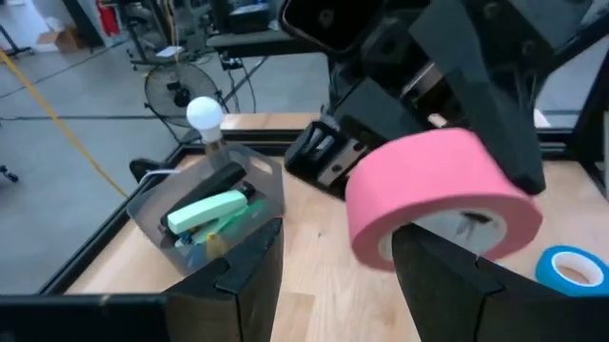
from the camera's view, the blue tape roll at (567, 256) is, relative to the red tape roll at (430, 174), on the right.
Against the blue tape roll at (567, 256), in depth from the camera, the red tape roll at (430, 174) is closer.
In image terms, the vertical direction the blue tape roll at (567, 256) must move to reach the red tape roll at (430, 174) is up.
